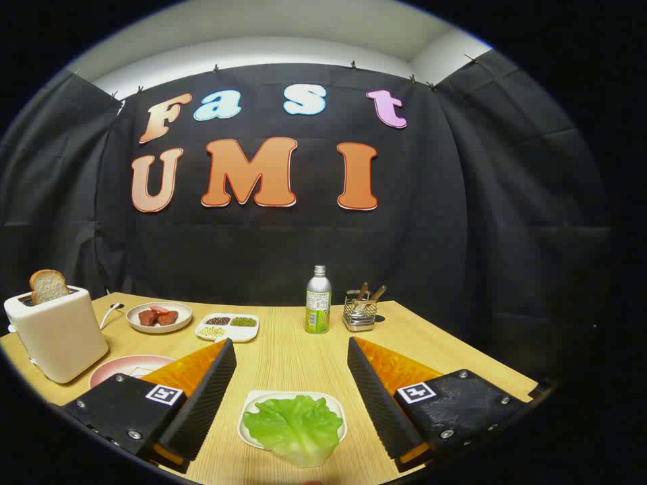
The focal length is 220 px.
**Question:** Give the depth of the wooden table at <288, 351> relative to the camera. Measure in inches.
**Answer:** The camera is 17.6 inches from the wooden table at <288, 351>.

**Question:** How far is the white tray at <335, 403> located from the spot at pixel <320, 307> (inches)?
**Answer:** 11.6 inches

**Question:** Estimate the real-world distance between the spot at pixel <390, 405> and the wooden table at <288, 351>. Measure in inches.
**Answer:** Best guess: 17.8 inches.

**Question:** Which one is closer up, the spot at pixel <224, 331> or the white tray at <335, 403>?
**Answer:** The white tray at <335, 403> is in front.

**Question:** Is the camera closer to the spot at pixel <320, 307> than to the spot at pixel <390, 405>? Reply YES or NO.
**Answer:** NO

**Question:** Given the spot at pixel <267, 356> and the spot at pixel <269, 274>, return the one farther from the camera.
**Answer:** That's the spot at pixel <269, 274>.

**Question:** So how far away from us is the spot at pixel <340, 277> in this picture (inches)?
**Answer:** The camera is 34.0 inches from the spot at pixel <340, 277>.

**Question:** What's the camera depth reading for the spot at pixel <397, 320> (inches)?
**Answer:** Estimated at 24.9 inches.

